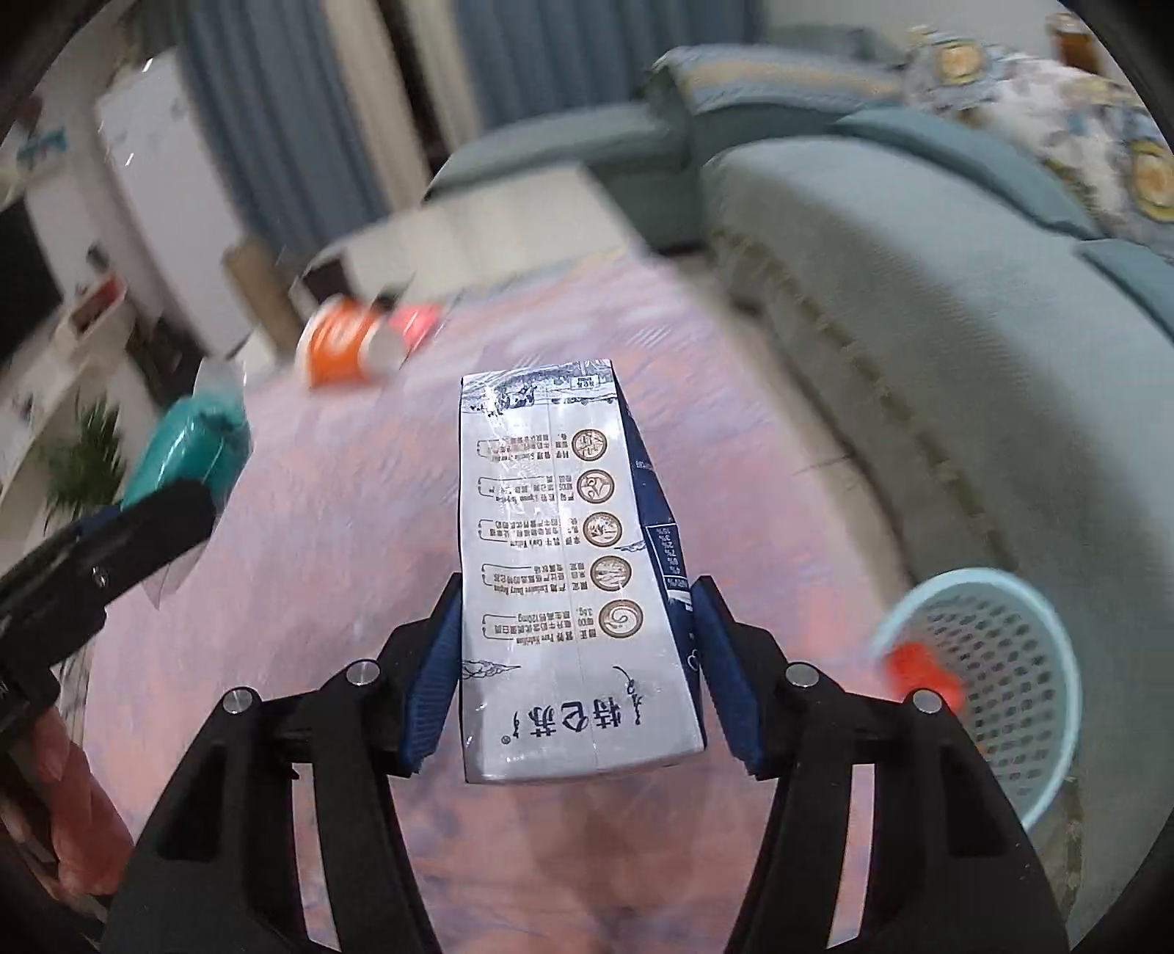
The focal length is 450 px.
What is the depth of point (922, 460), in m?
0.47
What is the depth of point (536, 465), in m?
0.12
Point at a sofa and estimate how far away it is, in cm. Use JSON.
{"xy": [918, 309], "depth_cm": 40.3}
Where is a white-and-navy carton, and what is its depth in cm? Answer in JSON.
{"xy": [566, 580], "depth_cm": 10.6}
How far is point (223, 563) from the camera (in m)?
0.29
